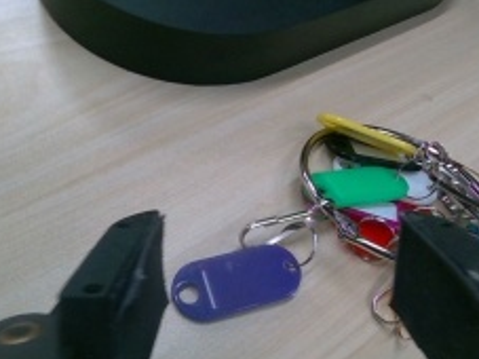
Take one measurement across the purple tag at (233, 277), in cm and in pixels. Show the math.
Physical size ≈ 2.2 cm
Opposite edges: (226, 253), (244, 312)
Size in pixels = √((244 - 226)² + (312 - 253)²) = 62 px
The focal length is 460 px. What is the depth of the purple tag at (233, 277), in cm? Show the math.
Depth = focal length · physical size / size in pixels = 460 · 2.2 / 62 = 16.3 cm
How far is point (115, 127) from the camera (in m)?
0.190
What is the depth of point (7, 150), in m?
0.173
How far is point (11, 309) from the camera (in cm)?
14.4
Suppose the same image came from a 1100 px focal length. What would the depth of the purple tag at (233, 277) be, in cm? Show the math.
Depth = focal length · physical size / size in pixels = 1100 · 2.2 / 62 = 39.0 cm
